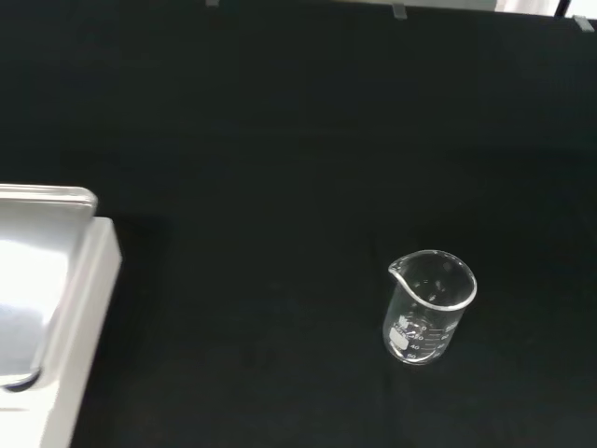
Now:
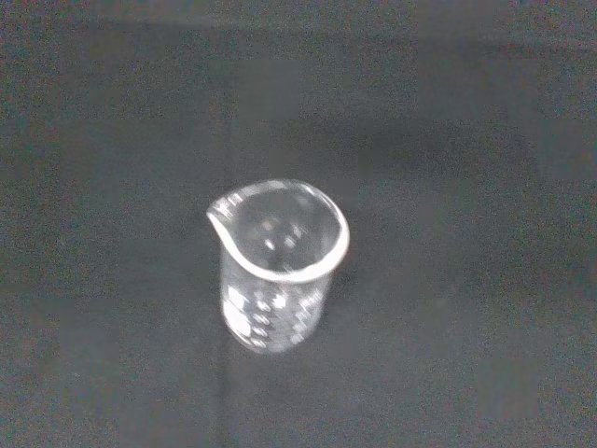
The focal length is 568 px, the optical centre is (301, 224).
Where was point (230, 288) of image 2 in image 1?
[400, 315]
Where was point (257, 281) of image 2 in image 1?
[421, 309]
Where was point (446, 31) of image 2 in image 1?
[531, 143]
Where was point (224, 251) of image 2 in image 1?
[399, 290]
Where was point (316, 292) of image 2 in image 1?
[456, 321]
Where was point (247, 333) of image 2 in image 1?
[405, 347]
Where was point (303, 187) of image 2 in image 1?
[448, 255]
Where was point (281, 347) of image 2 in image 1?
[425, 359]
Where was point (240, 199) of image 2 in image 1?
[409, 259]
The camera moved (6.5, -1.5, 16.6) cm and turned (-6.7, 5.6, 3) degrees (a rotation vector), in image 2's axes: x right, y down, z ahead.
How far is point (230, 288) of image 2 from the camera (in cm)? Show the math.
In image 1: (400, 315)
Lens distortion: small
With the camera's turn undone = (400, 315) rotated by (6.7, -5.6, -3) degrees = (346, 243)
Parallax in x = 346 - 230 = 116 px
Pixels from centre = 346 - 301 = 45 px
Depth = (focal length * move right - pixels from centre * move ahead) / parallax = (568 * 6.5 - 45 * 16.6) / 116 = (3692 - 747) / 116 = 2945 / 116 = 25.4 cm
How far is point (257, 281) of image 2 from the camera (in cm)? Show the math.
In image 1: (421, 309)
Lens distortion: small
With the camera's turn undone = (421, 309) rotated by (6.7, -5.6, -3) degrees = (366, 236)
Parallax in x = 366 - 257 = 109 px
Pixels from centre = 366 - 301 = 65 px
Depth = (focal length * move right - pixels from centre * move ahead) / parallax = (568 * 6.5 - 65 * 16.6) / 109 = (3692 - 1079) / 109 = 2613 / 109 = 24.0 cm
